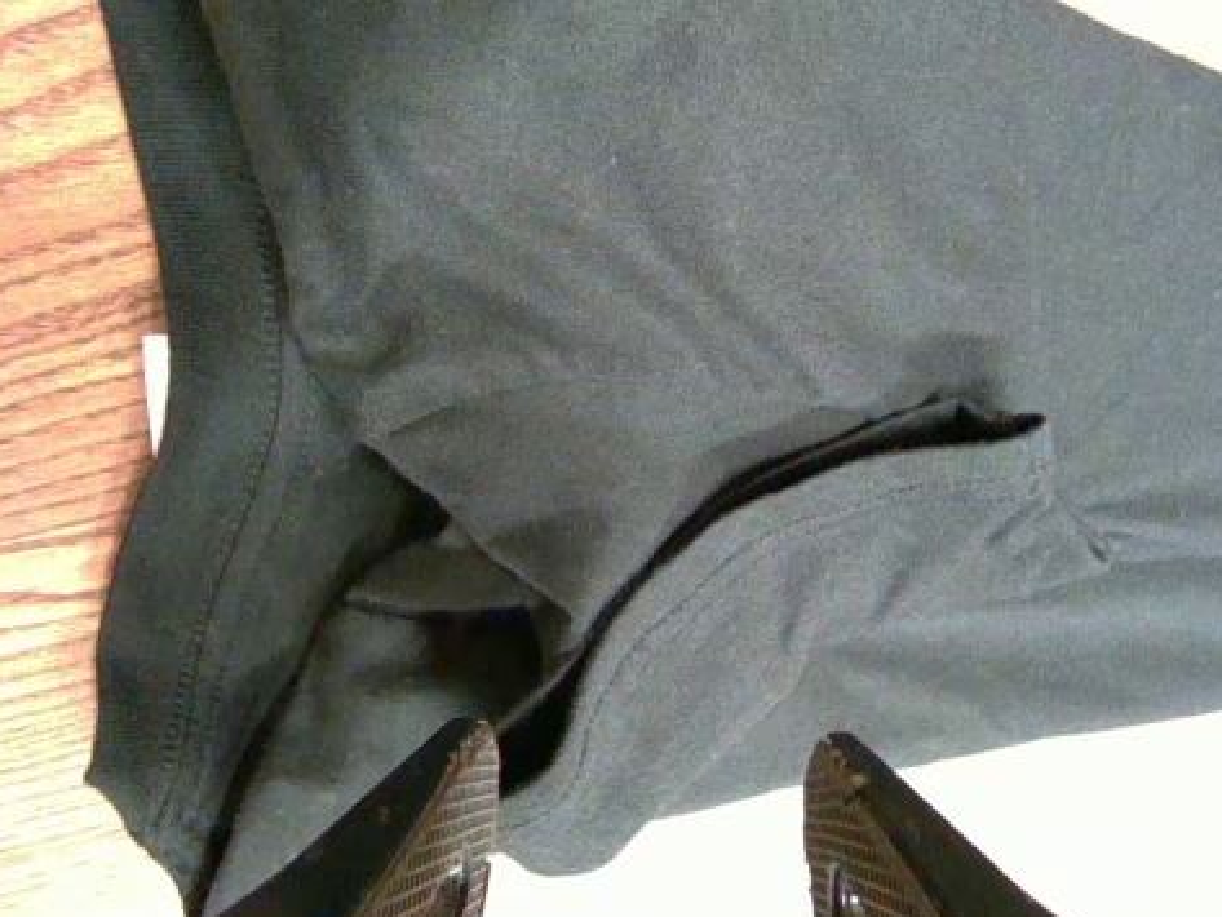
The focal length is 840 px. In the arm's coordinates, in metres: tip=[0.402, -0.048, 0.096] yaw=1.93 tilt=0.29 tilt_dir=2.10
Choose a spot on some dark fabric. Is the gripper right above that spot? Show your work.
Dark fabric: at (673, 231)
Where the gripper would land: (526, 458)
Offset right in the image ≈ 0.035 m
Offset up in the image ≈ 0.045 m
Image right, in the arm's axes = (cos(yaw), sin(yaw)) = (cos(1.93), sin(1.93)) = (-0.352, 0.936)
Image up, in the arm's axes = (-sin(yaw), cos(yaw)) = (-0.936, -0.352)
Move = offset right × image right + offset up × image up = 0.035 × (-0.352, 0.936) + 0.045 × (-0.936, -0.352) = (-0.054, 0.017) m
Goal = tip + move = (0.402, -0.048) + (-0.054, 0.017) = (0.348, -0.031) m
Distance to move = √((-0.054)² + 0.017²) = 0.057 m
Lined up (within 0.02 m)? 0.057 ≥ 0.02, so no
